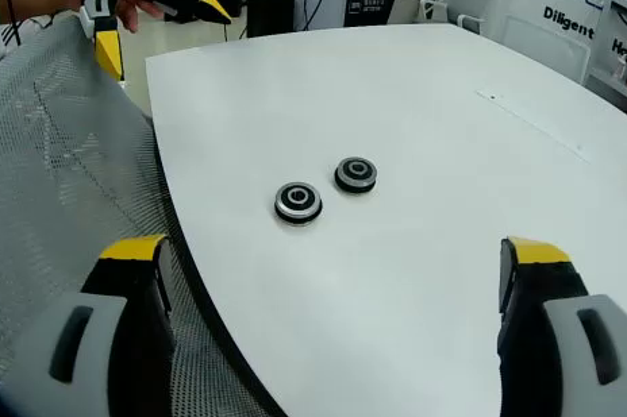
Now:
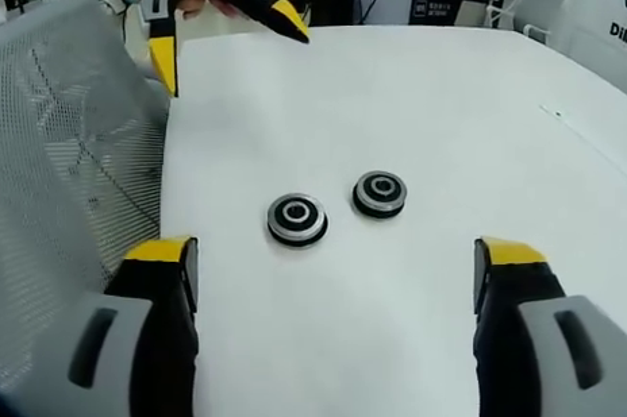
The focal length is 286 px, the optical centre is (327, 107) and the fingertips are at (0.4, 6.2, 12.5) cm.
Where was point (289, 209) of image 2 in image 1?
[293, 194]
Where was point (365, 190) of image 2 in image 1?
[345, 172]
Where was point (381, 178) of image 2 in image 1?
[356, 162]
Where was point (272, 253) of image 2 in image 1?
[281, 230]
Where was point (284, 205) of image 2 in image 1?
[288, 191]
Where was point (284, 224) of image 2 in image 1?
[289, 206]
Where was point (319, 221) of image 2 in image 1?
[316, 202]
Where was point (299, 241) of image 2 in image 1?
[302, 219]
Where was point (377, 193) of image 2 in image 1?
[354, 174]
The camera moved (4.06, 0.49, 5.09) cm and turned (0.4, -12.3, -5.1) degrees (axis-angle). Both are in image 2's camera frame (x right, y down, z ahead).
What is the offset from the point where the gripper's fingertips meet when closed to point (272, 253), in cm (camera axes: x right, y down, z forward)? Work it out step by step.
Same point in image 1: (281, 230)
Lens distortion: significant, but it mostly cancels in the depth
Corrected for the turn = (281, 230) rotated by (-0.4, 12.3, 5.1) degrees = (332, 229)
Parallax in x = 332 - 272 = 60 px
Pixels from centre = 332 - 327 = 5 px
Depth = (focal length * move right - pixels from centre * move ahead) / parallax = (286 * 4.06 - 5 * 5.09) / 60 = (1161.16 - 25.45) / 60 = 1135.71 / 60 = 18.9 cm
Right of the camera: about -4.1 cm
Down from the camera: about 10.8 cm
Offset = (right, down, depth) - fingertips = (-4.1, 10.8, 18.9) - (0.4, 6.2, 12.5) = (-4.5, 4.6, 6.4) cm
Between the fingers? no
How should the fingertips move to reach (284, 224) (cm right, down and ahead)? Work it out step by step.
Same point in image 1: (289, 206)
Lens distortion: small
Corrected for the turn = (289, 206) rotated by (-0.4, 12.3, 5.1) degrees = (342, 206)
Parallax in x = 342 - 284 = 58 px
Pixels from centre = 342 - 327 = 15 px
Depth = (focal length * move right - pixels from centre * move ahead) / parallax = (286 * 4.06 - 15 * 5.09) / 58 = (1161.16 - 76.35) / 58 = 1084.81 / 58 = 18.7 cm
Right of the camera: about -3.0 cm
Down from the camera: about 8.2 cm
Offset = (right, down, depth) - fingertips = (-3.0, 8.2, 18.7) - (0.4, 6.2, 12.5) = (-3.4, 2.0, 6.2) cm
Between the fingers? no
